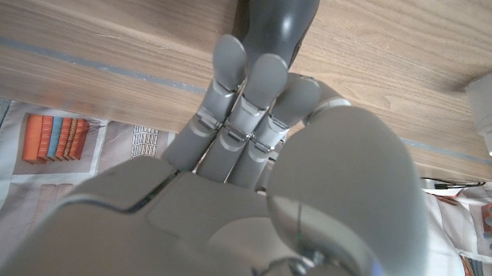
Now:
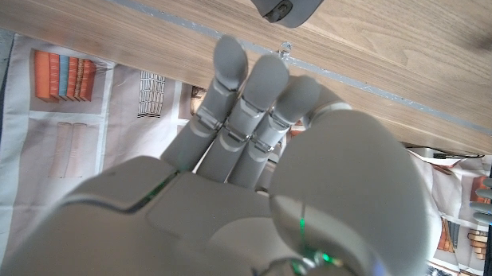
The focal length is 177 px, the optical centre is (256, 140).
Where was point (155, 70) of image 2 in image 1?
[148, 124]
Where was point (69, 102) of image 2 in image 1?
[57, 162]
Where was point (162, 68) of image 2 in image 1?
[155, 122]
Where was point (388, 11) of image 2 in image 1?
[364, 66]
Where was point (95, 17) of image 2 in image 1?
[90, 83]
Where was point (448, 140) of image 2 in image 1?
[446, 170]
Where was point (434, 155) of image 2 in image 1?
[435, 186]
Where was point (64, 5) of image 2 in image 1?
[61, 75]
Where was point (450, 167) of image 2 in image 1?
[454, 197]
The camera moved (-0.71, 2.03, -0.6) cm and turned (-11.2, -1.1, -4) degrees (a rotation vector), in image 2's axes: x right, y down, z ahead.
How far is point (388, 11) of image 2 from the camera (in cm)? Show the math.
Same point in image 1: (364, 66)
Lens distortion: small, but non-square pixels can throw off triangulation
Depth ≈ 19.1 cm
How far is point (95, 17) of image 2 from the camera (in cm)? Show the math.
Same point in image 1: (90, 83)
Lens distortion: small, but non-square pixels can throw off triangulation
Depth ≈ 29.8 cm
